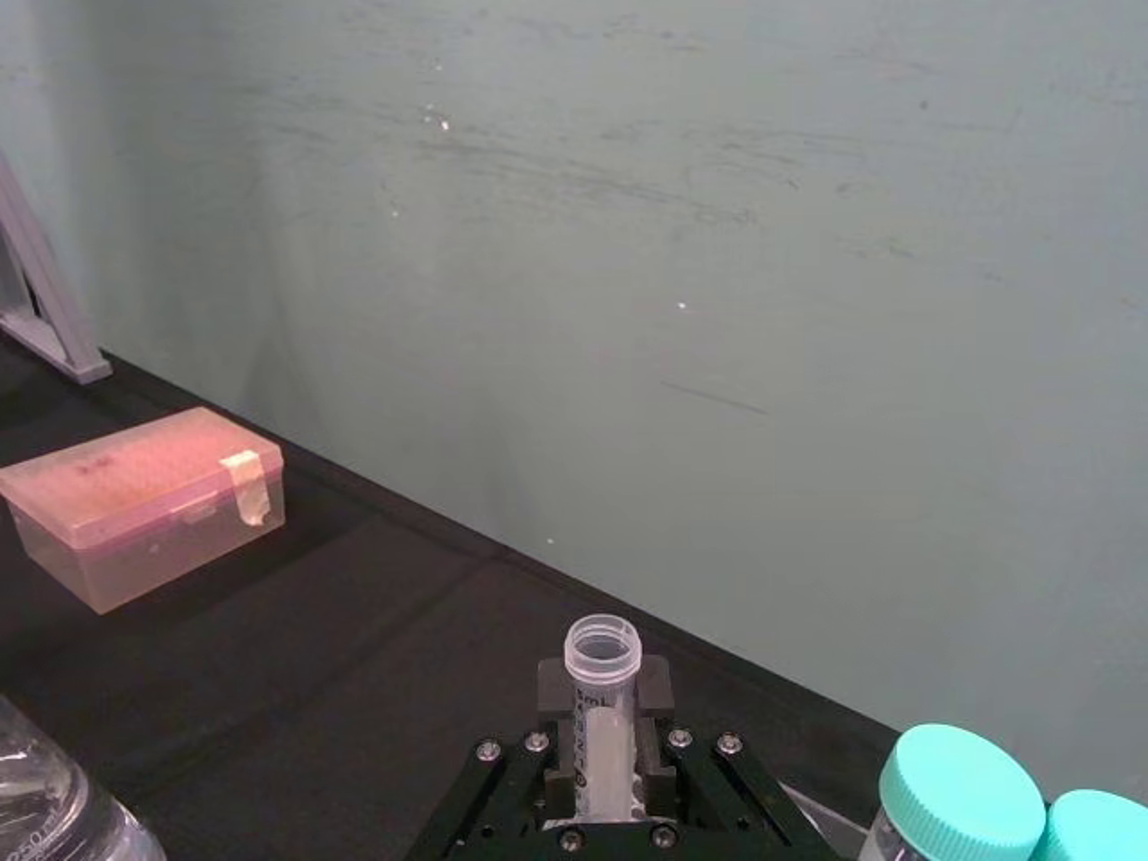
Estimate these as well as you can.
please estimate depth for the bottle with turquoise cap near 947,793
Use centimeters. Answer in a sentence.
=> From the look of it, the bottle with turquoise cap near 947,793 is 16.3cm from the camera.
